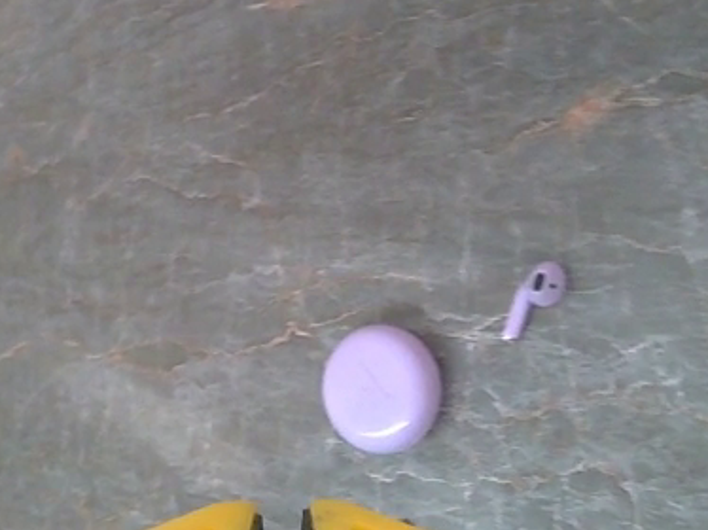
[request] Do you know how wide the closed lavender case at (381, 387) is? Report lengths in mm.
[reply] 49mm.
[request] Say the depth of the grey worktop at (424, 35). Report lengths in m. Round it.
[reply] 0.31m.
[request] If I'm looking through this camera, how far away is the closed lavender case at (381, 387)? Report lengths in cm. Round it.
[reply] 28cm.
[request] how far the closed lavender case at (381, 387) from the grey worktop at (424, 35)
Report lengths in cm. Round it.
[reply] 15cm.
